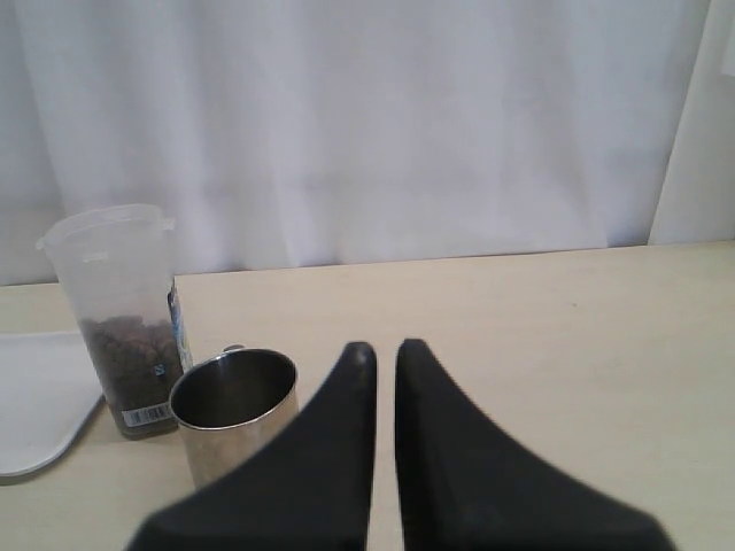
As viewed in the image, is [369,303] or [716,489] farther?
[369,303]

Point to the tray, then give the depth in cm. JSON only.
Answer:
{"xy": [33, 402], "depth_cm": 51.2}

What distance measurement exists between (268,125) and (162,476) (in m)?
0.389

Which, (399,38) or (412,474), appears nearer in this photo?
(412,474)

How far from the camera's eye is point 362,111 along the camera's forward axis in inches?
25.17

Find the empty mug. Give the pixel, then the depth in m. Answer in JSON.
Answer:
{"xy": [236, 414], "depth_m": 0.425}

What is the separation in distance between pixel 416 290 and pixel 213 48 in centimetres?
34.7

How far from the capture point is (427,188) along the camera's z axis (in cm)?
68.3

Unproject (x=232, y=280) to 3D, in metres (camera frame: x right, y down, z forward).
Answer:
(-0.171, 0.035, 0.723)

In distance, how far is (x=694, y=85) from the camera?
62.3cm

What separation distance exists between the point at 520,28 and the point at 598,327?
0.318 meters

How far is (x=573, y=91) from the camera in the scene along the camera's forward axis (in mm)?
627

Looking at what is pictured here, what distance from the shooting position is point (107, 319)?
0.409 m

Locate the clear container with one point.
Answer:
[120,311]

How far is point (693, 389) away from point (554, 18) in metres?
0.382

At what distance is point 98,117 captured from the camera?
0.648 meters

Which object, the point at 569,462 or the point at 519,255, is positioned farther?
the point at 519,255

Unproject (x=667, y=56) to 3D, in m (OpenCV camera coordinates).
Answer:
(0.321, -0.209, 0.609)

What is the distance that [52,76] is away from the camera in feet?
2.056

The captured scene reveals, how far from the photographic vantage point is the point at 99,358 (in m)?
0.426
